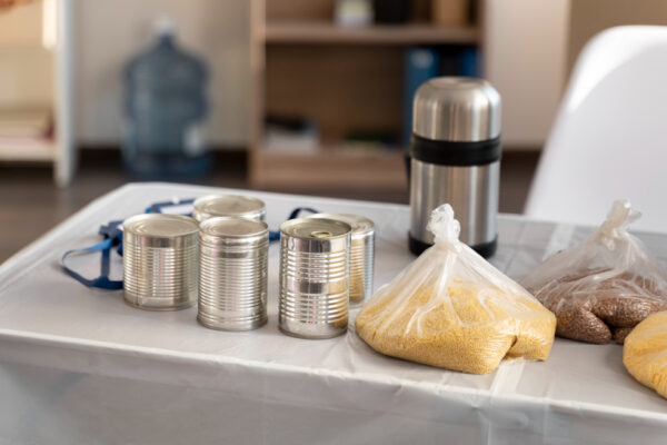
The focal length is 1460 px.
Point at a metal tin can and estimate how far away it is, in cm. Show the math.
Location: (314, 277)
Opposite edges: (312, 337), (315, 218)
Apparent size = sqrt((315 - 312)^2 + (337 - 218)^2) = 119 px
Actual size: about 11.9 cm
Depth = focal length * actual size / apparent size = 1460 * 11.9 / 119 = 146.0 cm
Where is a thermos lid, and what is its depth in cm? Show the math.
Location: (457, 110)
Opposite edges: (412, 108), (499, 111)
Apparent size = sqrt((499 - 412)^2 + (111 - 108)^2) = 87 px
Actual size: about 10.1 cm
Depth = focal length * actual size / apparent size = 1460 * 10.1 / 87 = 169.5 cm
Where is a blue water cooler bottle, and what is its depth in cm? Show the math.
Location: (165, 111)
Opposite edges: (165, 19), (167, 179)
Apparent size = sqrt((167 - 165)^2 + (179 - 19)^2) = 160 px
Actual size: about 46.4 cm
Depth = focal length * actual size / apparent size = 1460 * 46.4 / 160 = 423.4 cm
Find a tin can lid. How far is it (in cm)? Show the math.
Location: (160, 226)
Opposite edges: (122, 226), (198, 226)
Apparent size = 198 - 122 = 76 px
Actual size: about 8.1 cm
Depth = focal length * actual size / apparent size = 1460 * 8.1 / 76 = 155.6 cm
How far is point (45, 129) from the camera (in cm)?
394.6
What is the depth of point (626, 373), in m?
1.425
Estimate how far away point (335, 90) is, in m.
4.246
